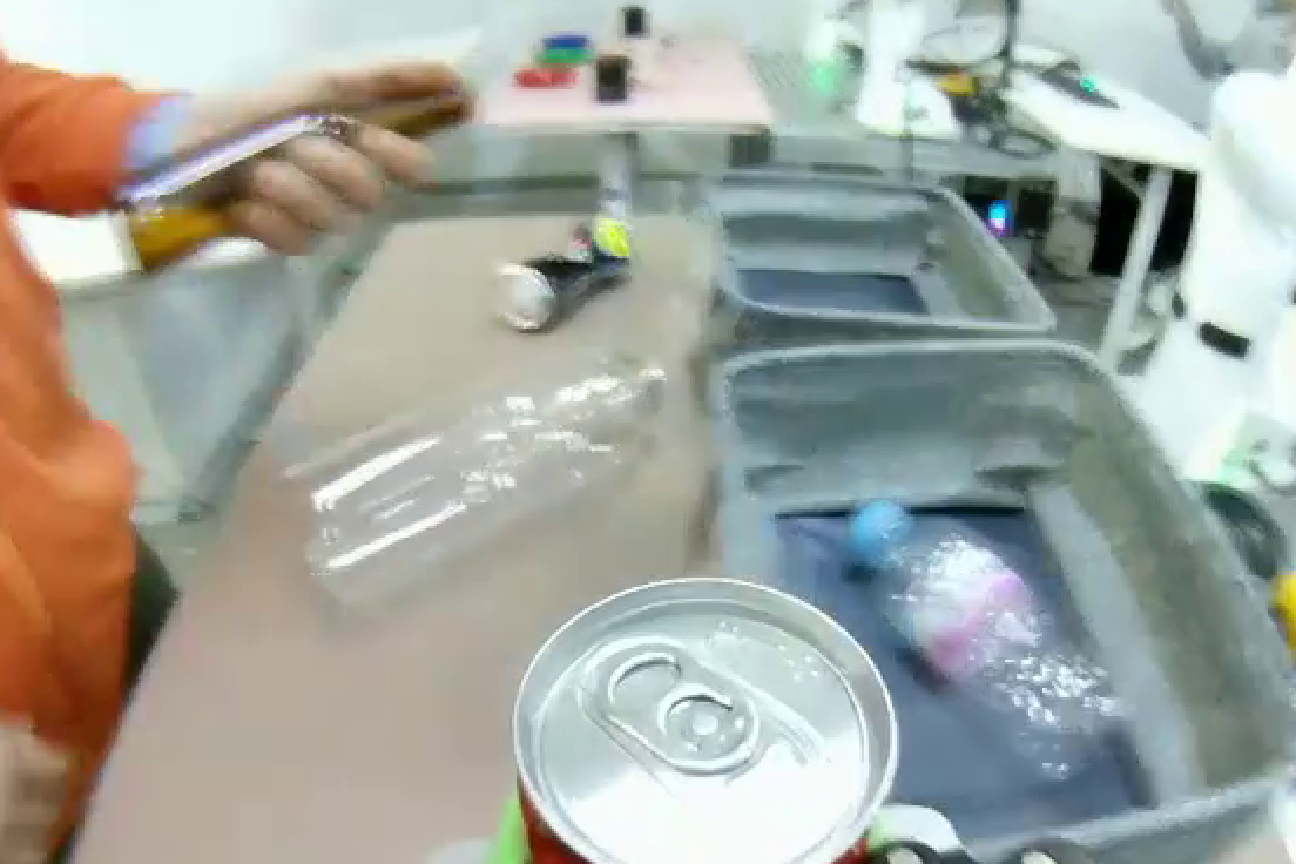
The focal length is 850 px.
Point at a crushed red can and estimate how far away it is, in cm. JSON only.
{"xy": [707, 731], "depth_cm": 11.1}
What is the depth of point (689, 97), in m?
1.587
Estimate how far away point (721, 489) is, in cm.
37.6
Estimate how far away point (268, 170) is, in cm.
31.1
